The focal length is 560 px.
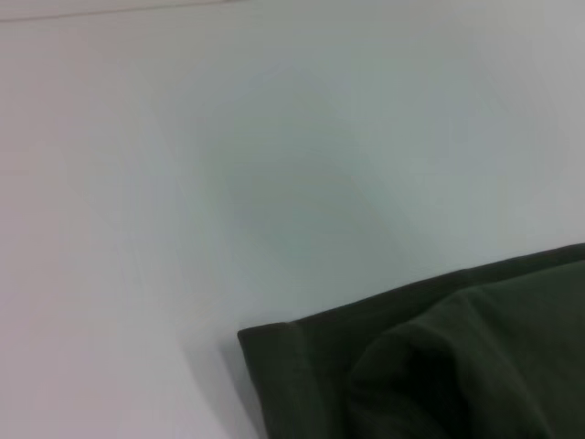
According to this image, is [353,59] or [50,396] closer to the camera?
[50,396]

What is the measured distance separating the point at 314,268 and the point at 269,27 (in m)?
0.186

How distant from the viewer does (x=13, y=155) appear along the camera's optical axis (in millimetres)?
267

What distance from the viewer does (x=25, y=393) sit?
20.7 cm

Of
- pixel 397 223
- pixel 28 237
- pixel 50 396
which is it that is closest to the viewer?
pixel 50 396

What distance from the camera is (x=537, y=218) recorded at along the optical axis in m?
0.326

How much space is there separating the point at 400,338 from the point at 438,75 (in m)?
0.230

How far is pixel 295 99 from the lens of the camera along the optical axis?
1.106ft

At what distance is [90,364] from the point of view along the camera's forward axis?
21.9cm

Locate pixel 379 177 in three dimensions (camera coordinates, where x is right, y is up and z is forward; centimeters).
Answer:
(5.3, 2.6, 31.5)

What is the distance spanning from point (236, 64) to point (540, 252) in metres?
0.208

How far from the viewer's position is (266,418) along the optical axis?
218 millimetres

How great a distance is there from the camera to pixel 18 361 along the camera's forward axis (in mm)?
213

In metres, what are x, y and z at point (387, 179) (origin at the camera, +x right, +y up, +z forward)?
(0.057, 0.025, 0.315)

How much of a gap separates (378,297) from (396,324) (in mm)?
15

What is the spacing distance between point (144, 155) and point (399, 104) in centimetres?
16.7

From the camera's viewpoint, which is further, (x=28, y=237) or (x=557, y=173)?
(x=557, y=173)

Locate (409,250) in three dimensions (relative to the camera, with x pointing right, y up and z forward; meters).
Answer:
(0.064, -0.014, 0.289)

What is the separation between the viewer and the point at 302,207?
0.289m

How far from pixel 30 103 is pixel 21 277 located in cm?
10.2

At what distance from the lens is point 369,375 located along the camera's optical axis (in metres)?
0.225

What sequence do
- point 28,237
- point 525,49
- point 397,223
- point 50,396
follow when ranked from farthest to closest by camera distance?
point 525,49 > point 397,223 > point 28,237 > point 50,396

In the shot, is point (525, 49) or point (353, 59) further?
point (525, 49)
